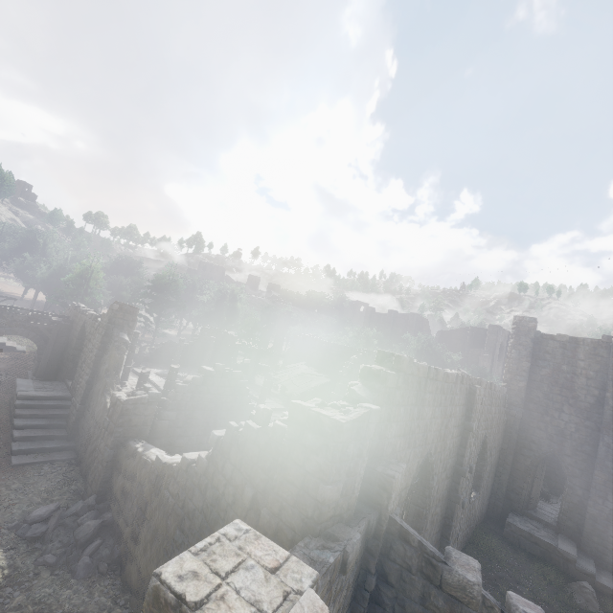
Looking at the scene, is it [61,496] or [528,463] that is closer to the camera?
[61,496]

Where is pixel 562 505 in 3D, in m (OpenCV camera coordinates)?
(14.90, 11.56, 17.83)

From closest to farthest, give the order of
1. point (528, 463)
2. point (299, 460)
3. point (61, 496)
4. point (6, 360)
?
point (299, 460)
point (61, 496)
point (528, 463)
point (6, 360)

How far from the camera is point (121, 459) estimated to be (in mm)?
11523

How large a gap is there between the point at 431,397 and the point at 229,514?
259 inches

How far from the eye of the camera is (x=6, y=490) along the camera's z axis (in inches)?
461

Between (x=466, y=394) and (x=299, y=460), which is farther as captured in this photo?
(x=466, y=394)

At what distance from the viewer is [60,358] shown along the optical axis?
21453mm

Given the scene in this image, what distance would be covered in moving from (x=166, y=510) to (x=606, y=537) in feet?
72.2

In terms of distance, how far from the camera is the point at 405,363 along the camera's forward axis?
308 inches

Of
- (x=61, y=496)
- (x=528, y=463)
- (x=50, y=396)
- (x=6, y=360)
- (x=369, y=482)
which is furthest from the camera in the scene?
(x=6, y=360)

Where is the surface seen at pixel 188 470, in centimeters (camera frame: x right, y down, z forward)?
(-343, 476, 889)

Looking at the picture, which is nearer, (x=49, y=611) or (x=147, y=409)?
(x=49, y=611)

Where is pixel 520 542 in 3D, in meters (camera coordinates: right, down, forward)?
(11.69, 12.89, 16.73)

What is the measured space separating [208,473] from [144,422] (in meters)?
5.85

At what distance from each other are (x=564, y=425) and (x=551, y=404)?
1.28 meters

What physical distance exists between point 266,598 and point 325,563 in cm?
209

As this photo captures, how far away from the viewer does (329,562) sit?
4.75 metres

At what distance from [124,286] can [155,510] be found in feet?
171

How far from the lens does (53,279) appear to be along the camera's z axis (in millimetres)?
46531

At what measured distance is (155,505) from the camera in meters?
9.49

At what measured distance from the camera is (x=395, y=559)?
6.59 m

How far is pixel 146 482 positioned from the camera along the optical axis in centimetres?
1015
